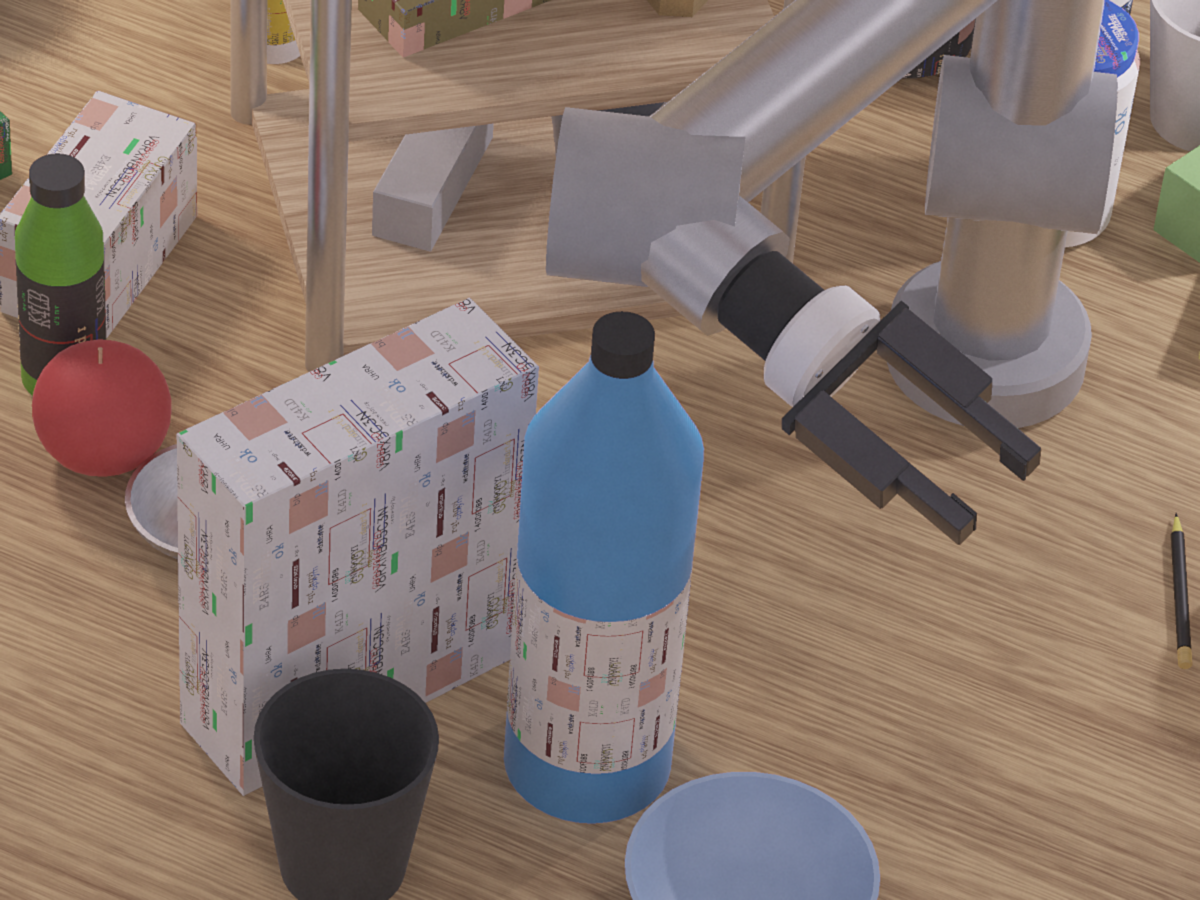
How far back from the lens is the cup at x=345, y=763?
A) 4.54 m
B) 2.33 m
B
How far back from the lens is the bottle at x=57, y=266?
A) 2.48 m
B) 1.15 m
A
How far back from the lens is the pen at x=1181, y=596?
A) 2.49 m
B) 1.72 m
A
